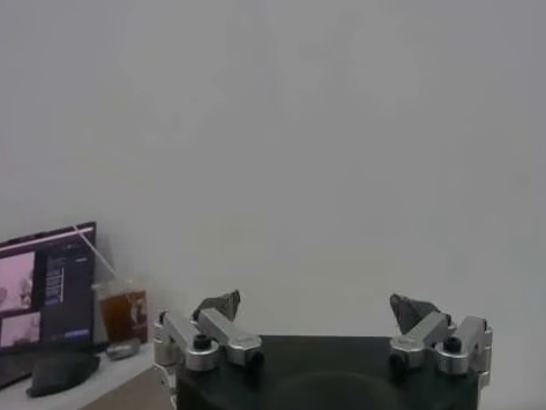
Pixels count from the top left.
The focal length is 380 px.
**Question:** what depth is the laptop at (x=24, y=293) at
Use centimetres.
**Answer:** 81.9 centimetres.

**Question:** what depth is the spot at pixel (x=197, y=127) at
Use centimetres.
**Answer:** 76.8 centimetres.

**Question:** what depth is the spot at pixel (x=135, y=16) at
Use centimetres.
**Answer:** 82.3 centimetres.

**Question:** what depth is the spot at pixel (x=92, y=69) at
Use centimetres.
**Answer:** 85.0 centimetres.

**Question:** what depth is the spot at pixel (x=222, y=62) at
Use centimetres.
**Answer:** 76.0 centimetres.

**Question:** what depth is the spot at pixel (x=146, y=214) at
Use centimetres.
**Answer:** 79.4 centimetres.

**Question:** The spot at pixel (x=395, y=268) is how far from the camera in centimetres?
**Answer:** 64.6 centimetres.

